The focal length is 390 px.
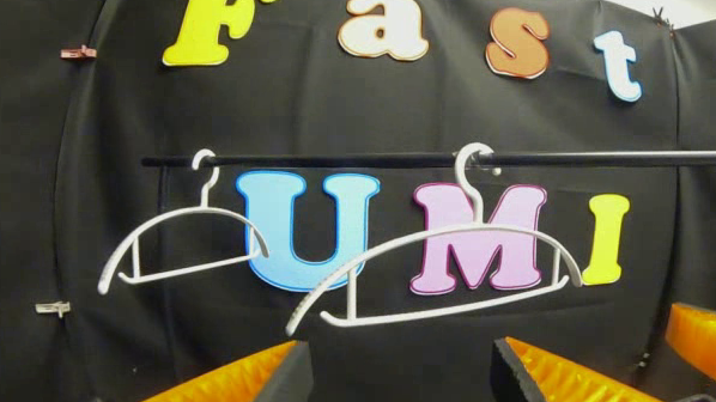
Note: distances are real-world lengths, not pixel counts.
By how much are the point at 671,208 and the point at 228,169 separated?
1312 millimetres

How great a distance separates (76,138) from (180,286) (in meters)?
0.515

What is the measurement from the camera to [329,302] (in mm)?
852

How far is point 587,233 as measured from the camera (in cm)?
91.4

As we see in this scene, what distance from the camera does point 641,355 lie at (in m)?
0.953

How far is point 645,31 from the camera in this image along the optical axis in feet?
3.128

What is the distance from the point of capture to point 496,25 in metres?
0.976

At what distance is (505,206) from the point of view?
89.5 centimetres

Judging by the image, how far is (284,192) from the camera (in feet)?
2.808

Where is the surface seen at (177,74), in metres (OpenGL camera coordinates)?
(-0.493, 0.368, -0.892)

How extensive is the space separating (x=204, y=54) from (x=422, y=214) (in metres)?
0.747

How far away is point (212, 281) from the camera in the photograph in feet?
2.724

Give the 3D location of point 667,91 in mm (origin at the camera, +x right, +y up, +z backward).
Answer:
(1044, 404, -931)

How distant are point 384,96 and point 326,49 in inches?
8.66

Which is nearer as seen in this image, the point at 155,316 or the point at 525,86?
the point at 155,316

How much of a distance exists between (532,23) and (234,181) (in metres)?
1.007

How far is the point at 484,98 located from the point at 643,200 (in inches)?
24.23

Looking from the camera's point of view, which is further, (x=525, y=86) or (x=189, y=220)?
(x=525, y=86)

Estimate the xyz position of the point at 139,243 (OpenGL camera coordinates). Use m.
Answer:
(-0.533, -0.126, -0.819)

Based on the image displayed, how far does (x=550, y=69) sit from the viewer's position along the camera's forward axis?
0.967 metres
